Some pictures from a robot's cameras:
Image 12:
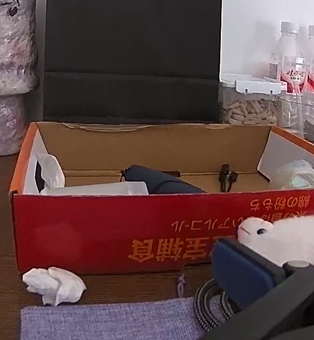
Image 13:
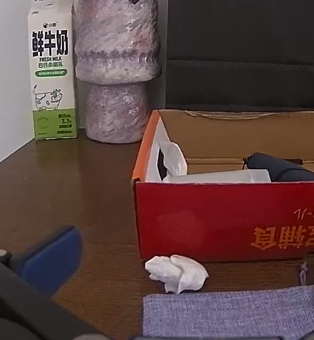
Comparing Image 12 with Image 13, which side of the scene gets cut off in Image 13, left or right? right
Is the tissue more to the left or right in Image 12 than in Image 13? left
